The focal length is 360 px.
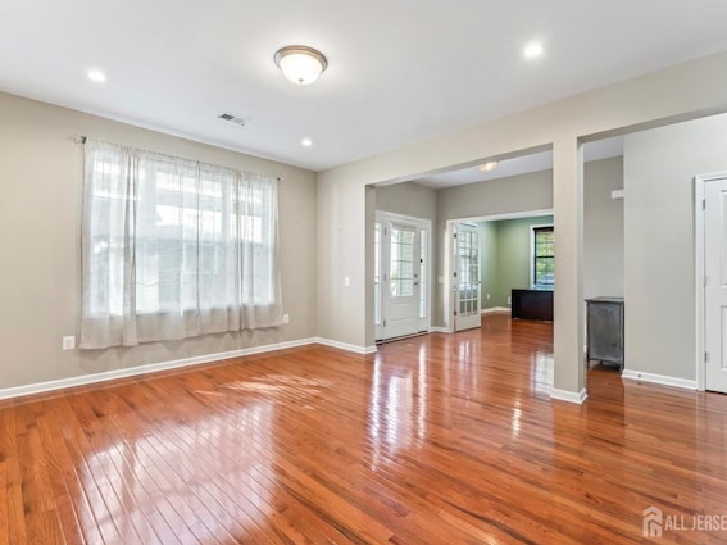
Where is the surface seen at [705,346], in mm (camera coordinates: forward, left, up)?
(3479, -3387, -734)

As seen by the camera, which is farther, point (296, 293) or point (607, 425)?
point (296, 293)

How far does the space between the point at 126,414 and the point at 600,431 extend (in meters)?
3.79

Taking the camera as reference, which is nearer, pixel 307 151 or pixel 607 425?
pixel 607 425

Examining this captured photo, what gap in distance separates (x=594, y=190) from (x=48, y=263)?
22.5ft

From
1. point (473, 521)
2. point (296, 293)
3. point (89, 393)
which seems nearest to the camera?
point (473, 521)

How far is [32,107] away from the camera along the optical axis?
350 cm

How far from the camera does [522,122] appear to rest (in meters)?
3.56

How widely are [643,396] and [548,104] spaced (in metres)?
2.94

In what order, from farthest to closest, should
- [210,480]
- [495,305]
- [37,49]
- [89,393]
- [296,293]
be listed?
[495,305] > [296,293] > [89,393] > [37,49] > [210,480]

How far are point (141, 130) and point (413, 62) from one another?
10.6 ft

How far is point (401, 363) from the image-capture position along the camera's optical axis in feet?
15.3

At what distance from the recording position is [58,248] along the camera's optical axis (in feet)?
11.9

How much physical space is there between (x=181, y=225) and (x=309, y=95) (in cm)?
227

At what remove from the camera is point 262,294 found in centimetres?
515

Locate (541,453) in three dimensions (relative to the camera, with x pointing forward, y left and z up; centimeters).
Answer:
(233, -118, -119)

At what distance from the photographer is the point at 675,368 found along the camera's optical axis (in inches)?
144

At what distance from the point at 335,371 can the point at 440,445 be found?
204 centimetres

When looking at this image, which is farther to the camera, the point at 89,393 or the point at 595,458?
the point at 89,393

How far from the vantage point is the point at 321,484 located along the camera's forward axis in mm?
2025

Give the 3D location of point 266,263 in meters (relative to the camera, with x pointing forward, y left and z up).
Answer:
(5.20, 1.41, 0.13)

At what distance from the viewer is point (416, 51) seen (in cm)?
265

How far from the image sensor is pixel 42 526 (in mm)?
1696
